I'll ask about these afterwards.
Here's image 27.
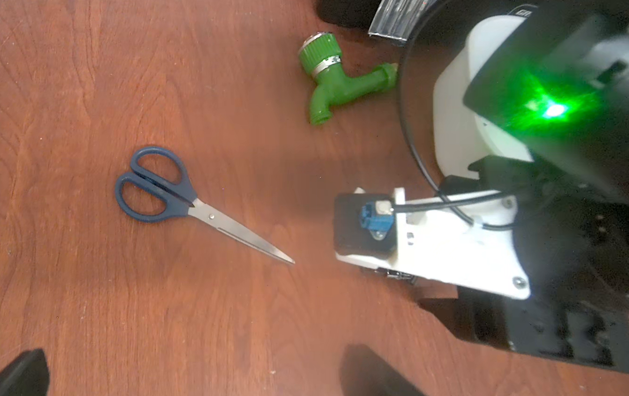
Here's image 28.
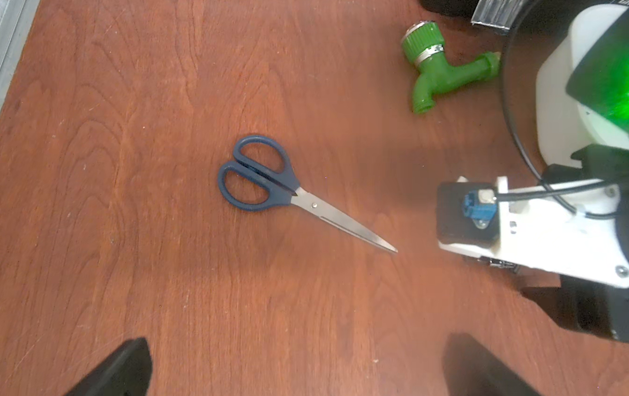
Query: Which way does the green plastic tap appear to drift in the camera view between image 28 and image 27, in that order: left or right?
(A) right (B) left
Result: B
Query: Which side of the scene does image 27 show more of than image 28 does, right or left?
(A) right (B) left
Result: A
